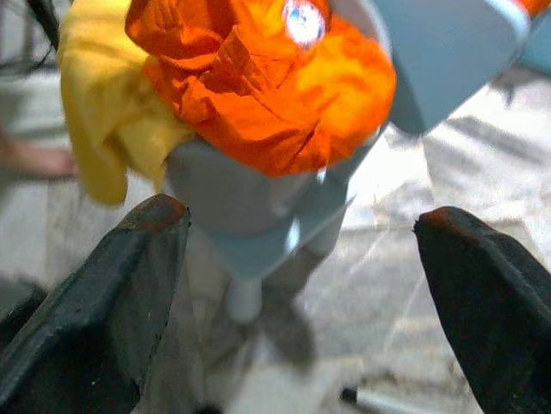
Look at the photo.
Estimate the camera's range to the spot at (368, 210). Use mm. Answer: 921 millimetres, roughly.
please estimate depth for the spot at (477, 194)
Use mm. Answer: 982 millimetres or so.
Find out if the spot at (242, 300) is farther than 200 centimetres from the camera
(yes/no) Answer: no
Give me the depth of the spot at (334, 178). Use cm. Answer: Somewhere near 64.8 centimetres.
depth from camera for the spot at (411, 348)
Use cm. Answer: About 78.9 centimetres from the camera.
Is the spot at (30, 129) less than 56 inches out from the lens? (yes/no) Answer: yes
